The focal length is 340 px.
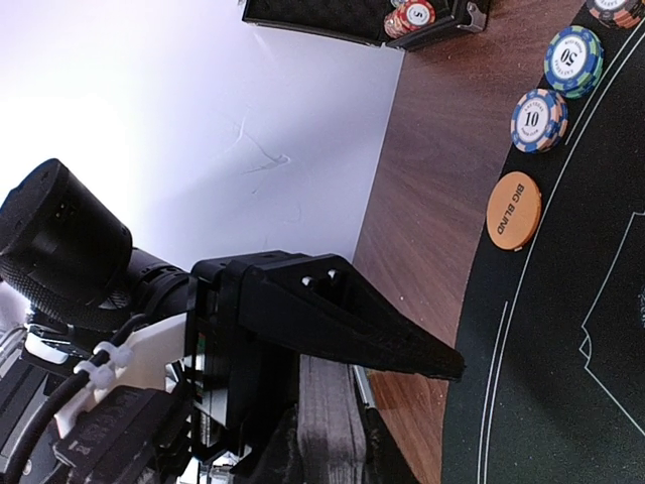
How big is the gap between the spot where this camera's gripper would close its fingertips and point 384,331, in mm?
44

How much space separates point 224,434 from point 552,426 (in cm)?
15.7

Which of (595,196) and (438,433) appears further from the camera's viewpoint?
(438,433)

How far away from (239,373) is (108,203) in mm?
548

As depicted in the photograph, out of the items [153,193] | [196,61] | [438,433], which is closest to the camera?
[438,433]

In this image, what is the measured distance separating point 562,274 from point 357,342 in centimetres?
11.9

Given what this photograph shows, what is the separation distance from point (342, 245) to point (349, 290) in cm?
44.2

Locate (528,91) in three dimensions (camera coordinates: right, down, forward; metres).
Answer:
(0.134, -0.098, 0.186)

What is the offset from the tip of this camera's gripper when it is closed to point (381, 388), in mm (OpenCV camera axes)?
(58, 110, 257)

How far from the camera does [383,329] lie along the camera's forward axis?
0.419ft

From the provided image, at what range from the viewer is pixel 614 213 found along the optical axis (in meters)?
0.118

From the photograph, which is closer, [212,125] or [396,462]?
[396,462]

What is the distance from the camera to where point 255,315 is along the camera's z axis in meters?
0.113

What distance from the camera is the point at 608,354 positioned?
0.109m

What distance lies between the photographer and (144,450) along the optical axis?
66mm

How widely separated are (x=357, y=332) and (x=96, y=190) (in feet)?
1.931

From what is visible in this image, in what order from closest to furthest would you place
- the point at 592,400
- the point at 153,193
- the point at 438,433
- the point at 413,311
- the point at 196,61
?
the point at 592,400 < the point at 438,433 < the point at 413,311 < the point at 196,61 < the point at 153,193

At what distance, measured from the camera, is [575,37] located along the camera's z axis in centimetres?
12.7

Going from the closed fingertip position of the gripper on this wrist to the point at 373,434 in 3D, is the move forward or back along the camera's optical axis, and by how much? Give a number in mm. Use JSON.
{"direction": "back", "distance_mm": 21}

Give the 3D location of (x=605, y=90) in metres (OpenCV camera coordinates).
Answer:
(0.140, -0.075, 0.122)

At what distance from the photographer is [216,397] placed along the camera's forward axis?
0.119 metres

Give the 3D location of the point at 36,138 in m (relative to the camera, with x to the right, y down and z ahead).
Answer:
(-0.521, -0.180, 0.440)

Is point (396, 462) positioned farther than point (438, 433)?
No

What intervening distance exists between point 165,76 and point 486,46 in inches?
17.51

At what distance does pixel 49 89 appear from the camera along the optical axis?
1.348 ft

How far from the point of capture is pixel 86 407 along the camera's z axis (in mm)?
70

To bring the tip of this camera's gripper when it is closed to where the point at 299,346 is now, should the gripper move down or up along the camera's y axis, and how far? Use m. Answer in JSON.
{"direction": "up", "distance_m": 0.019}
